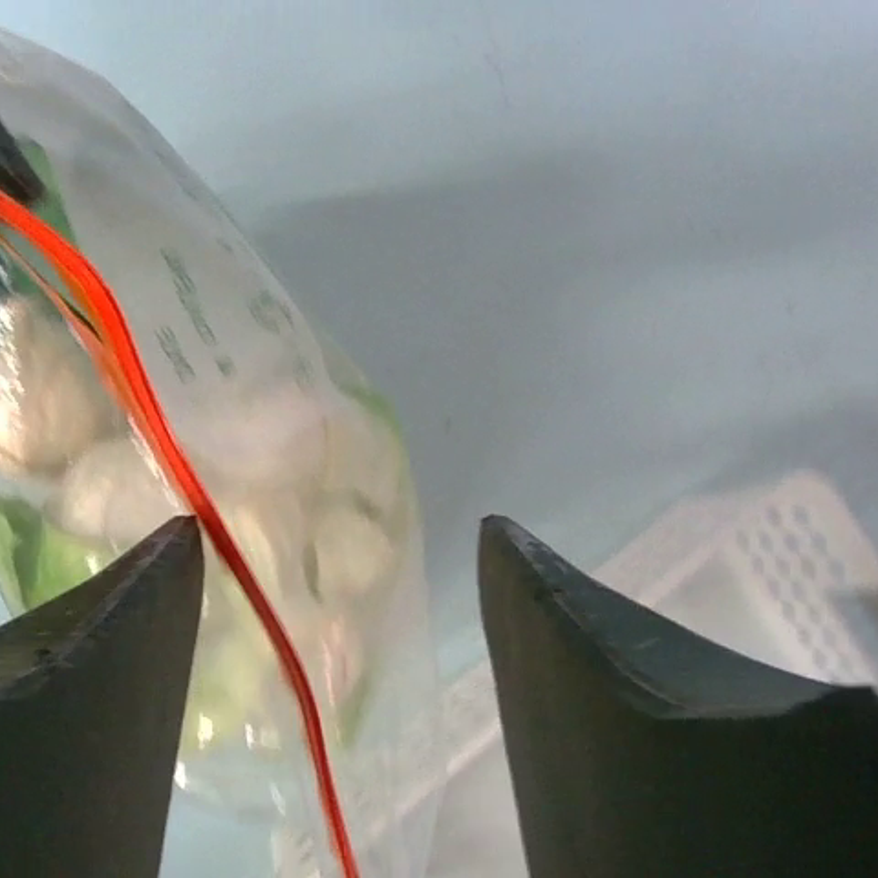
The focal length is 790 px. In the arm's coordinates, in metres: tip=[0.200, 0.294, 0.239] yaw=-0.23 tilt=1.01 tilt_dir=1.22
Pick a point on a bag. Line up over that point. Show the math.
Bag: at (280, 416)
Going straight down, the gripper lands at: (302, 533)
Error right in the picture: about -0.007 m
Error up in the picture: about 0.029 m
Picture right, in the arm's axes = (cos(yaw), sin(yaw)) = (cos(-0.23), sin(-0.23)) = (0.974, -0.228)
Picture up, in the arm's axes = (-sin(yaw), cos(yaw)) = (0.228, 0.974)
Move = error right * picture right + error up * picture up = -0.007 * (0.974, -0.228) + 0.029 * (0.228, 0.974) = (0.000, 0.030) m
New position = tip + move = (0.200, 0.294) + (0.000, 0.030) = (0.200, 0.324) m
Distance to move = sqrt(0.000^2 + 0.030^2) = 0.030 m
Lined up to begin with (within 0.02 m)? 0.030 >= 0.02, so no
